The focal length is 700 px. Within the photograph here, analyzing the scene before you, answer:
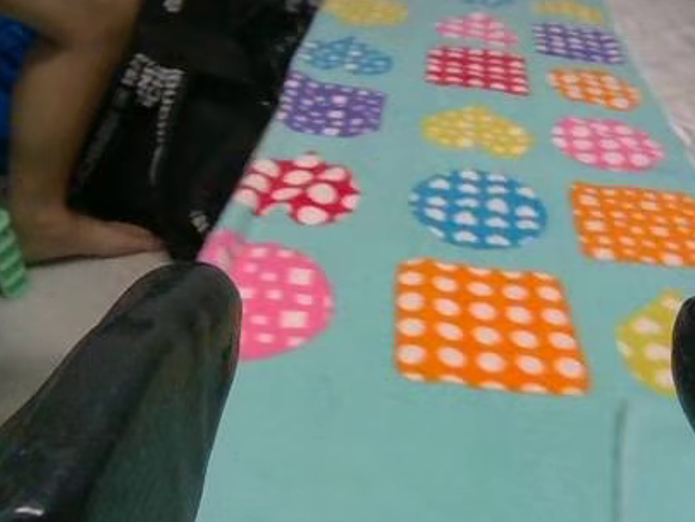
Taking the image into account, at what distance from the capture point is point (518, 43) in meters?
0.979

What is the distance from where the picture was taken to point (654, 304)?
52.9cm

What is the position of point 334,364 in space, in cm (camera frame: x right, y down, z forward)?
(-0.8, 6.8, 45.9)

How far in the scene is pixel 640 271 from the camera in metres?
0.566

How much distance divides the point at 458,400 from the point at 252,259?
20.2cm

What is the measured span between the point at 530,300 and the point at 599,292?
0.061 meters

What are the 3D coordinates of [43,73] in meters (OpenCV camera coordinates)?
(-0.392, -0.243, 0.947)

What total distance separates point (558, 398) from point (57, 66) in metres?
0.792

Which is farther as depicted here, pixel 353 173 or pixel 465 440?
pixel 353 173

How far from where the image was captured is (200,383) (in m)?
0.086

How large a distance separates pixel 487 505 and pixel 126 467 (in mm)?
344

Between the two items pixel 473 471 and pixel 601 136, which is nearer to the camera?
pixel 473 471

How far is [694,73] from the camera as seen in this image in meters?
0.970

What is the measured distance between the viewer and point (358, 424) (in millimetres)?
418

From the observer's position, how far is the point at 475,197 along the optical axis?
647 mm

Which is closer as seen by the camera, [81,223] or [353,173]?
[353,173]

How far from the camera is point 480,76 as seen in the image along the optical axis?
878mm

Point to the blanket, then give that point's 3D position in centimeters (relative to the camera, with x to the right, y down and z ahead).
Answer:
[511, 376], at (11.0, 7.7, 45.7)
